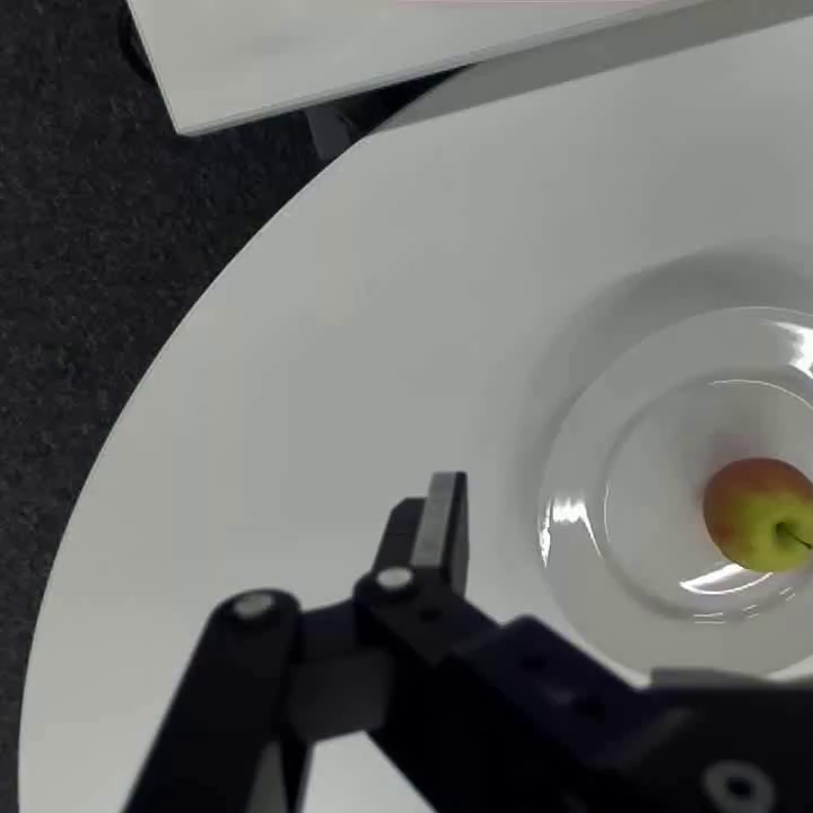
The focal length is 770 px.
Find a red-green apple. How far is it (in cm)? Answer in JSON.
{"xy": [765, 514], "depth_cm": 43.5}
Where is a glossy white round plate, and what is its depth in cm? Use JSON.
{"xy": [701, 338], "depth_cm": 45.8}
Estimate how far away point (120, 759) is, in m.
0.502
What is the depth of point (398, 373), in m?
0.460
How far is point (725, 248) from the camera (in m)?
0.468
